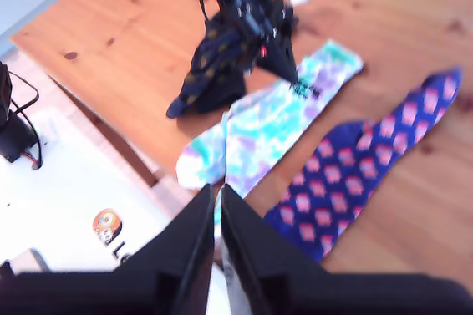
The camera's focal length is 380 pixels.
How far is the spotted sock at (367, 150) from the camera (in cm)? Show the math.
Physical size ≈ 7.6 cm
Opposite edges: (339, 126), (389, 168)
Size in the image = √((389 - 339)² + (168 - 126)²) = 65 px
Distance = focal length × physical size / size in the image = 380 × 7.6 / 65 = 44.4 cm
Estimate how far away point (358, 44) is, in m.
0.581
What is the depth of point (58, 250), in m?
0.490
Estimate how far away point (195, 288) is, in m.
0.088
